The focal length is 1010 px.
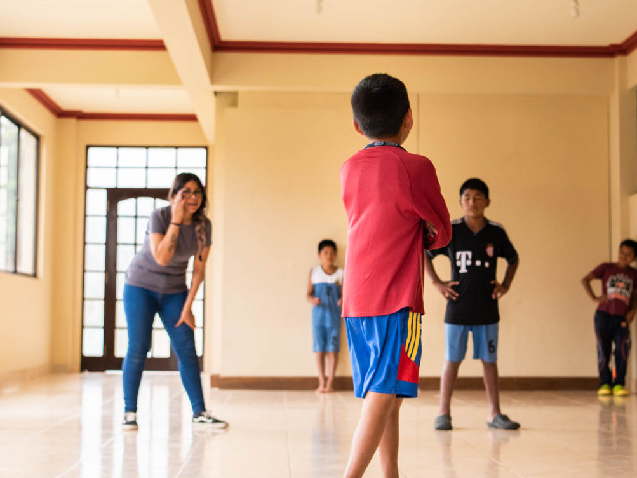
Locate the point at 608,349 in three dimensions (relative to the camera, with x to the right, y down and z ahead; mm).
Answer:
(2395, 910, 8334)

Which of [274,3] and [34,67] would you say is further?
[34,67]

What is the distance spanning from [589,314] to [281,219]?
2825mm

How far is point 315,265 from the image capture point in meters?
8.91

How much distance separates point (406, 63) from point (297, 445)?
4781mm

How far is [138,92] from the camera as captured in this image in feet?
34.8

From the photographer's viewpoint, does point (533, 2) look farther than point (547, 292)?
No

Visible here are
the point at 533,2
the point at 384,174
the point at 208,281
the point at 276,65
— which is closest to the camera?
the point at 384,174

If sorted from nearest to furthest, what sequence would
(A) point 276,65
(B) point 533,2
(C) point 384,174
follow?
1. (C) point 384,174
2. (B) point 533,2
3. (A) point 276,65

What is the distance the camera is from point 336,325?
28.3ft

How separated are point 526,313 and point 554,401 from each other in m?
1.39

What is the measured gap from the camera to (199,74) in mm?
8325

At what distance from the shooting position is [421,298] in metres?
2.67

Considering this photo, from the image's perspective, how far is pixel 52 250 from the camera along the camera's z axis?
11.9 metres

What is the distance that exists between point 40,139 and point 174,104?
5.19ft

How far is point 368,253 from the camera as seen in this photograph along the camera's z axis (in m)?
2.64

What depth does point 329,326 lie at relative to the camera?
28.2ft

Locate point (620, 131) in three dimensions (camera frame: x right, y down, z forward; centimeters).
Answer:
(263, -93, 868)

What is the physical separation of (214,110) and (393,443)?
22.8ft

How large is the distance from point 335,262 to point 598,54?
116 inches

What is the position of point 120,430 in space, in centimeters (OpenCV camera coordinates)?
(-102, 99, 531)

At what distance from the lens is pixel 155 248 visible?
509 cm

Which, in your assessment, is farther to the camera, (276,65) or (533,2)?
(276,65)
